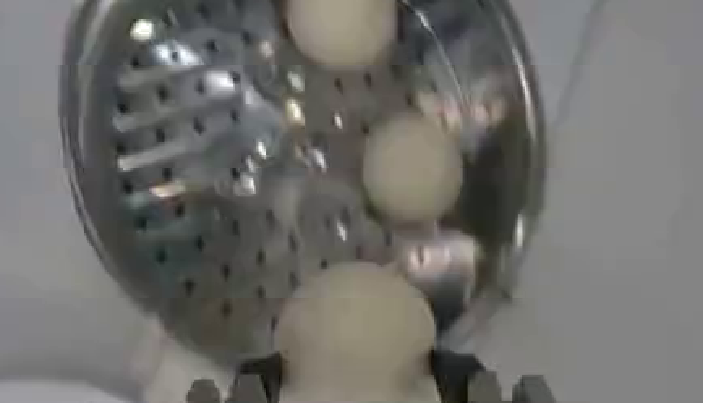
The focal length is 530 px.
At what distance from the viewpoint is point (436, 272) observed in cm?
37.8

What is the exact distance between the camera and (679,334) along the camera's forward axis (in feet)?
2.260

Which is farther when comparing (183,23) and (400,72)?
(400,72)

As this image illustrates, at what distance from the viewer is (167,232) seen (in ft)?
1.059

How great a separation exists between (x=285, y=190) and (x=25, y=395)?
0.846ft

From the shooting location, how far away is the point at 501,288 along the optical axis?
33.9cm

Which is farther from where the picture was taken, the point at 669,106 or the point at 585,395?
the point at 669,106

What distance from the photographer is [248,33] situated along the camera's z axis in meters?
0.356

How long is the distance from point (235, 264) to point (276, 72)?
0.432 feet

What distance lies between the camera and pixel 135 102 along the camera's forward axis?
1.052ft

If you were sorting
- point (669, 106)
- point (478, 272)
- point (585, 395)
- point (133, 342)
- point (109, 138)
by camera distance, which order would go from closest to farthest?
point (109, 138) < point (478, 272) < point (133, 342) < point (585, 395) < point (669, 106)

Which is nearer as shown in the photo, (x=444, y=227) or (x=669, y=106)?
(x=444, y=227)

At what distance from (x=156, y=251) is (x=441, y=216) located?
7.68 inches

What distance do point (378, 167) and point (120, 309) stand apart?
0.839 ft

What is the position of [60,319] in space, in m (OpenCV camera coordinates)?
(-0.238, 0.096, 0.417)

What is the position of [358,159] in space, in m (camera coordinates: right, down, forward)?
(0.005, -0.029, 0.381)

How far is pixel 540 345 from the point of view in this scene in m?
0.597

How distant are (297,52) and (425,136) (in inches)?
4.12

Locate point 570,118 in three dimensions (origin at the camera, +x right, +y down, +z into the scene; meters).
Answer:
(0.266, -0.099, 0.657)

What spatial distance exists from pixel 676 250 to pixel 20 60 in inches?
30.45

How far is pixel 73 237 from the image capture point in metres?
0.428

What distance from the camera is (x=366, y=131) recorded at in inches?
15.19

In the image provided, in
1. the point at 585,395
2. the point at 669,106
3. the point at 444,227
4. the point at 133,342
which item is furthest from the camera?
the point at 669,106
